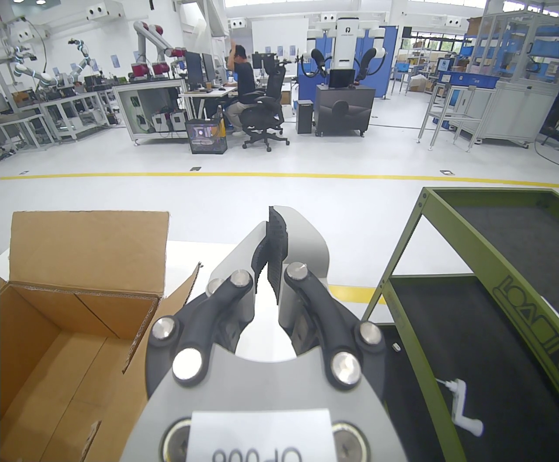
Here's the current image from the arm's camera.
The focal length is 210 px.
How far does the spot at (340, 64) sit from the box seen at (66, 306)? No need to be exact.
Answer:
~3.6 metres
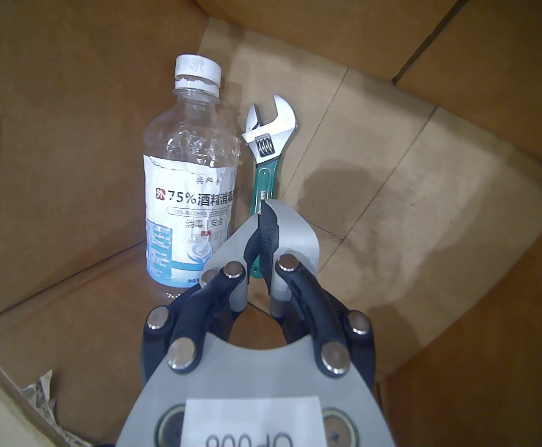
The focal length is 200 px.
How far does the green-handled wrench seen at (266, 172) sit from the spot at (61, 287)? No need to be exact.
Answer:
~0.2 metres
